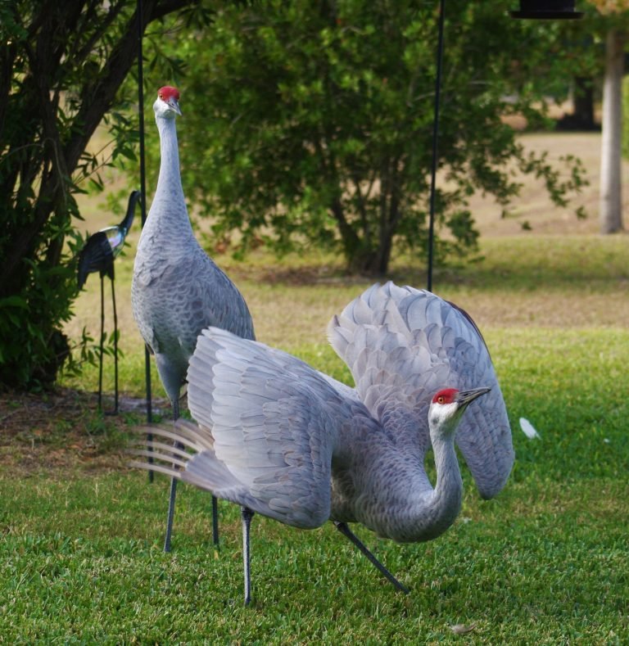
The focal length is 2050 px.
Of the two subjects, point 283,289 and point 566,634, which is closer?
point 566,634

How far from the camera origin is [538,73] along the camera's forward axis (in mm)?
25844

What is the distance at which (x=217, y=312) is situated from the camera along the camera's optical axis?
30.5 feet

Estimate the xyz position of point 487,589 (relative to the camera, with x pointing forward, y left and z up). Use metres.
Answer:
(8.94, -0.76, -1.16)

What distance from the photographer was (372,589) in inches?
347

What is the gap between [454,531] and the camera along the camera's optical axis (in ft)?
34.7

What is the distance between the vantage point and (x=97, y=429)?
43.7 feet

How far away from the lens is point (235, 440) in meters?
7.53

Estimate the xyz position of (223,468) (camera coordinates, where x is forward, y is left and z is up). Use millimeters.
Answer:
(7691, 340, -547)

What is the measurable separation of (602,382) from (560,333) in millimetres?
4051

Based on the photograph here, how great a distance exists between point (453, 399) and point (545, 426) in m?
6.78

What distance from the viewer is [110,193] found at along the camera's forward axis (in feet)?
82.0

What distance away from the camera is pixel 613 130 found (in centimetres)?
3237

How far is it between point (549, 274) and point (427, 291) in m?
17.6

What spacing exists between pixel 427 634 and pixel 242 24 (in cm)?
1640

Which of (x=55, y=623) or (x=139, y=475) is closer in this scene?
(x=55, y=623)

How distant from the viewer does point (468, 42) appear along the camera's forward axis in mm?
24578

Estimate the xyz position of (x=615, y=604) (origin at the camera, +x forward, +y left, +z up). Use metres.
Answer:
(8.72, -1.28, -1.20)

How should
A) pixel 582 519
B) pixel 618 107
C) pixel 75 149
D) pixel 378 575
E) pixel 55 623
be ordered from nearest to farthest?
pixel 55 623 < pixel 378 575 < pixel 582 519 < pixel 75 149 < pixel 618 107

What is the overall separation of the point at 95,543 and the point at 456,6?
1463 cm

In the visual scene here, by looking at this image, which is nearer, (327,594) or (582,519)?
(327,594)

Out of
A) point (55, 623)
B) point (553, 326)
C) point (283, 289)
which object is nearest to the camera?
point (55, 623)

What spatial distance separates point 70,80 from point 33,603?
20.8 feet
